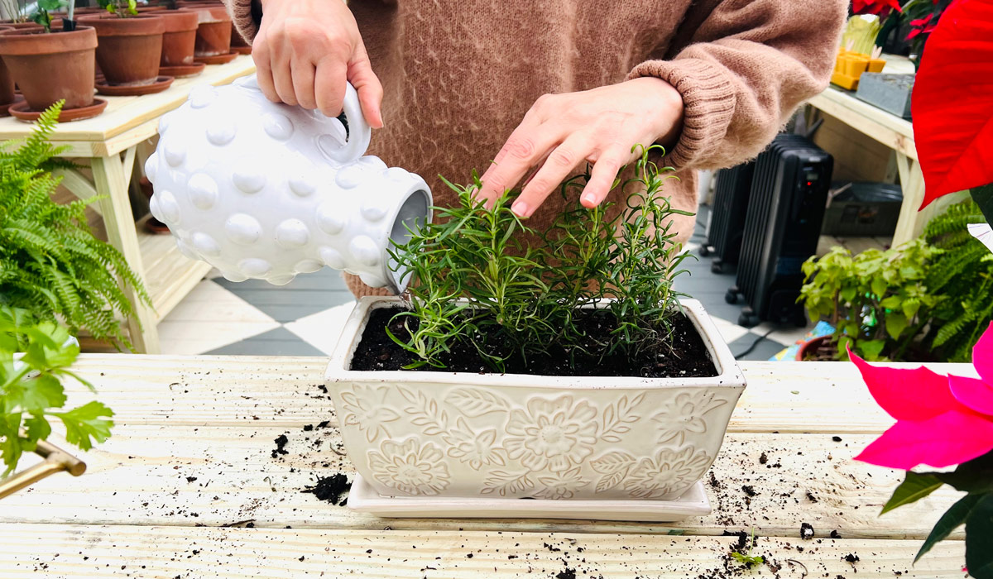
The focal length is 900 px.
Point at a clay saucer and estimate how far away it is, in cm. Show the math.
Position in the image: (63, 115)
Edge pixels: (10, 113), (106, 107)
Size in pixels = √((106 − 10)² + (113 − 107)²) = 96 px
Physical size ≈ 16.0 cm
Depth = focal length × physical size / size in pixels = 900 × 16.0 / 96 = 150.0 cm
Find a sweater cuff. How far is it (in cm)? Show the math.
Position in the image: (696, 105)
Edge pixels: (683, 59), (705, 164)
Size in pixels = √((705 − 683)² + (164 − 59)²) = 107 px
Physical size ≈ 8.6 cm
Depth = focal length × physical size / size in pixels = 900 × 8.6 / 107 = 72.3 cm
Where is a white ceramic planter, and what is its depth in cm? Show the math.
Position in the image: (531, 426)
Edge pixels: (341, 423), (721, 429)
Size in pixels = √((721 − 341)² + (429 − 423)²) = 380 px
Physical size ≈ 24.9 cm
Depth = focal length × physical size / size in pixels = 900 × 24.9 / 380 = 59.0 cm
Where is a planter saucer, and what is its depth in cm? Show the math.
Position in the image: (527, 508)
Edge pixels: (348, 504), (709, 510)
Size in pixels = √((709 − 348)² + (510 − 504)²) = 361 px
Physical size ≈ 25.0 cm
Depth = focal length × physical size / size in pixels = 900 × 25.0 / 361 = 62.3 cm
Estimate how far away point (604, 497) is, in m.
0.631
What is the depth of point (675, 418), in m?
0.581
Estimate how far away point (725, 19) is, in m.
0.826
